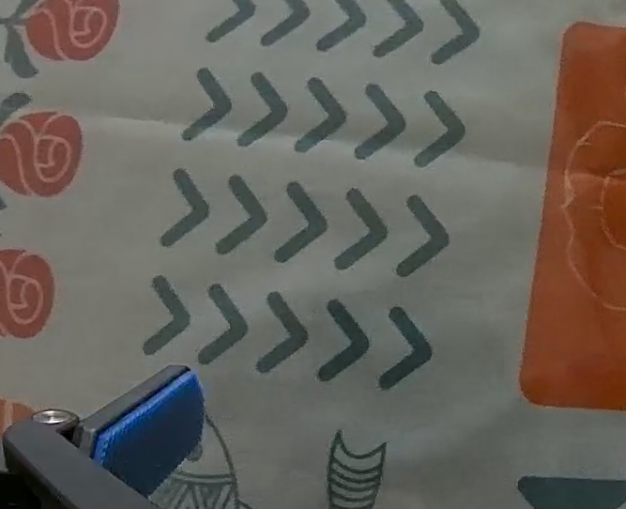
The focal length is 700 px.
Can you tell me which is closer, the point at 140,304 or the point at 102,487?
the point at 102,487

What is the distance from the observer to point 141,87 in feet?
0.600

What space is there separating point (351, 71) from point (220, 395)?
8.8 centimetres

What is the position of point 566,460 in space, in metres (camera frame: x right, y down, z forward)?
(0.061, 0.052, 0.161)

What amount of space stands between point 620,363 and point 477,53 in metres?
0.088

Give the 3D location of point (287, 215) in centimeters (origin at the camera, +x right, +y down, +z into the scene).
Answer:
(-0.6, -1.0, 17.5)

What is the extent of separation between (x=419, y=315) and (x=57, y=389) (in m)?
0.098

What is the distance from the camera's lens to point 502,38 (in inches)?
6.78

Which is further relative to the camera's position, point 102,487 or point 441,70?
point 441,70

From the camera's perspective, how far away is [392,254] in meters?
0.171

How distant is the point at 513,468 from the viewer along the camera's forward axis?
162 mm

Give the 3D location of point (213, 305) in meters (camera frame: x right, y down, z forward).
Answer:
(-0.025, 0.013, 0.175)

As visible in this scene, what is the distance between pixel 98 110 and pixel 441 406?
0.390 feet

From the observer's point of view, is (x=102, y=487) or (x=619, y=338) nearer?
(x=102, y=487)

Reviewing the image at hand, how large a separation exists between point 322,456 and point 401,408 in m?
0.023

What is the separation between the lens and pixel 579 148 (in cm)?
16.7

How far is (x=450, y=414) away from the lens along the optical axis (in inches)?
6.52

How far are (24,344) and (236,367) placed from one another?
0.199ft

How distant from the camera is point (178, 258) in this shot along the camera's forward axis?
177 mm

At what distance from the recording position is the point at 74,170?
18.3 centimetres

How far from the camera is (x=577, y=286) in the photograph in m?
0.164
